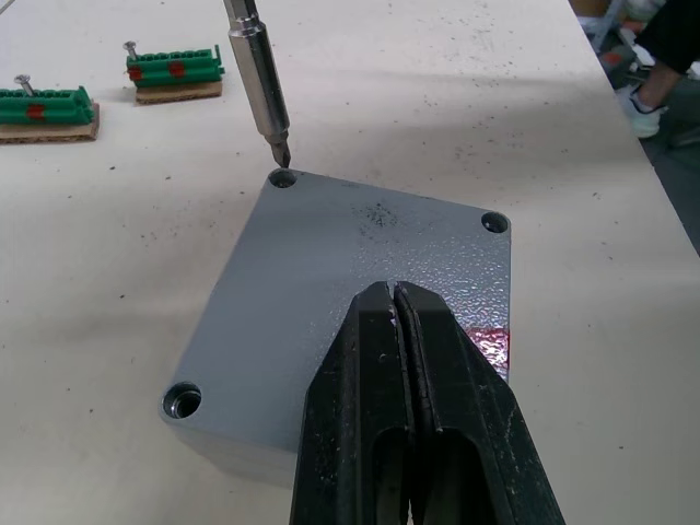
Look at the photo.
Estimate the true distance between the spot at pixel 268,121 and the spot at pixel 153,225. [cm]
8.8

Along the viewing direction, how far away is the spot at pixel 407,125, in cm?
22.7

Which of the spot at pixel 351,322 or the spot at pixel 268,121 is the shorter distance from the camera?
spot at pixel 351,322

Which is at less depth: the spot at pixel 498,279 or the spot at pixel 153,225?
spot at pixel 498,279

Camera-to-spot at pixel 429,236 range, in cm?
11.8

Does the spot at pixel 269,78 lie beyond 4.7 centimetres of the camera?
Yes.

